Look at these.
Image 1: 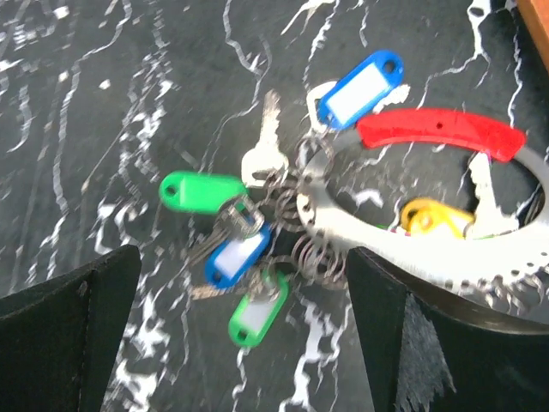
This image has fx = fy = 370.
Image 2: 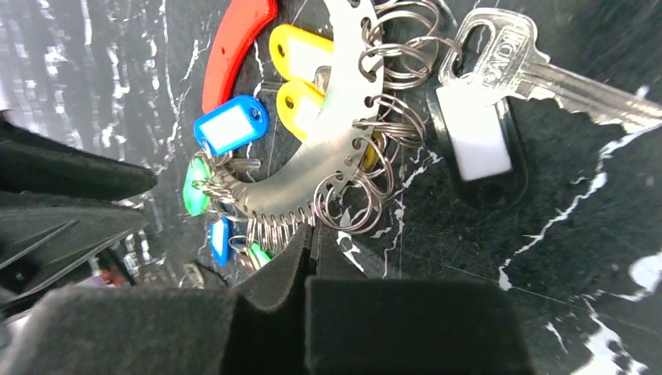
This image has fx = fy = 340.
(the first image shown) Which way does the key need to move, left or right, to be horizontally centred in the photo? left
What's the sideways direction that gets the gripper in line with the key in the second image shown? right
